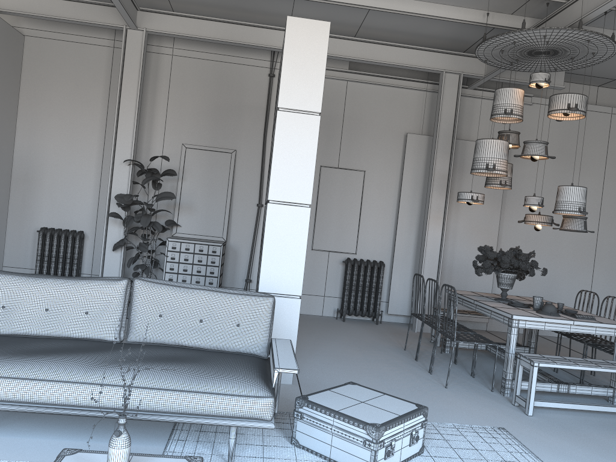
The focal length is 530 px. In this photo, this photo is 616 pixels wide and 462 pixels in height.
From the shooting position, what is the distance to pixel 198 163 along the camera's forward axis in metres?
8.16

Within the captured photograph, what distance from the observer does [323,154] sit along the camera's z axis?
8.38 metres

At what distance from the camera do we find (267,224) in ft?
15.5

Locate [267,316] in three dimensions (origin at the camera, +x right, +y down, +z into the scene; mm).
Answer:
(-287, 606, 3771)

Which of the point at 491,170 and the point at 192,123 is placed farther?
the point at 192,123

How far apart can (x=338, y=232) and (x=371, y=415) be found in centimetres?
525

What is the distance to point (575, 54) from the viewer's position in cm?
604

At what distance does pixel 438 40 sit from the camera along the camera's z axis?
7.86 metres

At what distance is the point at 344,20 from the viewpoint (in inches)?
295

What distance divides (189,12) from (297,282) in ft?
16.6

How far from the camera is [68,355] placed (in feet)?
10.5

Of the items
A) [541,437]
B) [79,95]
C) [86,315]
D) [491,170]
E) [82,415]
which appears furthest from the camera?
[79,95]

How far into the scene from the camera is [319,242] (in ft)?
27.6

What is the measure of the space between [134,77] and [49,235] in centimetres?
258

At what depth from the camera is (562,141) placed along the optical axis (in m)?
8.74

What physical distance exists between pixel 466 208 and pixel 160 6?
5.51 m

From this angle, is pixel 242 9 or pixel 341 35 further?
pixel 341 35

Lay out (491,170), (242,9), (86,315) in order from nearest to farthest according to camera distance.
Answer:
(86,315)
(491,170)
(242,9)

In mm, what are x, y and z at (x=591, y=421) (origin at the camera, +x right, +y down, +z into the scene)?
(2457, 1654, 4620)

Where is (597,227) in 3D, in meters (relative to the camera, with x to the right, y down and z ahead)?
(4.80, -0.05, 8.84)

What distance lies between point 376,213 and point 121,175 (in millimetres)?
3882

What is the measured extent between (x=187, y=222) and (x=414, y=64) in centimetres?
411

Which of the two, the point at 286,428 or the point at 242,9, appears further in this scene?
the point at 242,9
